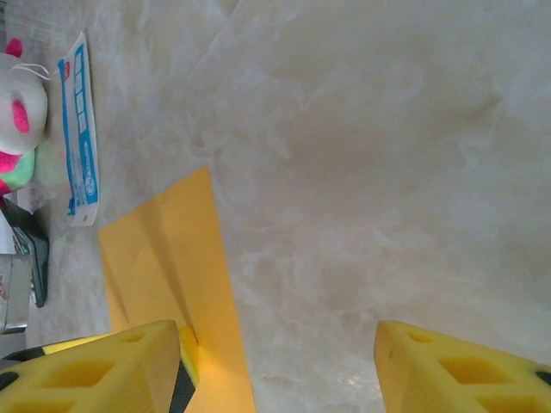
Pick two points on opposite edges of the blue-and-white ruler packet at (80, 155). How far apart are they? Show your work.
Physical size ≈ 19.0 cm
Opposite edges: (73, 44), (86, 225)
Apparent size = √((86 - 73)² + (225 - 44)²) = 181 px
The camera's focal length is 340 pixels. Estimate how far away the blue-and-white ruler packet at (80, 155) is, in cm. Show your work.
Depth = focal length × physical size / apparent size = 340 × 19.0 / 181 = 35.7 cm
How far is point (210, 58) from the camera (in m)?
0.199
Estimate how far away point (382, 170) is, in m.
0.130
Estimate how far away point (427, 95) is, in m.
0.117
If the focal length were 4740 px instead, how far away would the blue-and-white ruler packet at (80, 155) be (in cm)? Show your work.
Depth = focal length × physical size / apparent size = 4740 × 19.0 / 181 = 497.6 cm
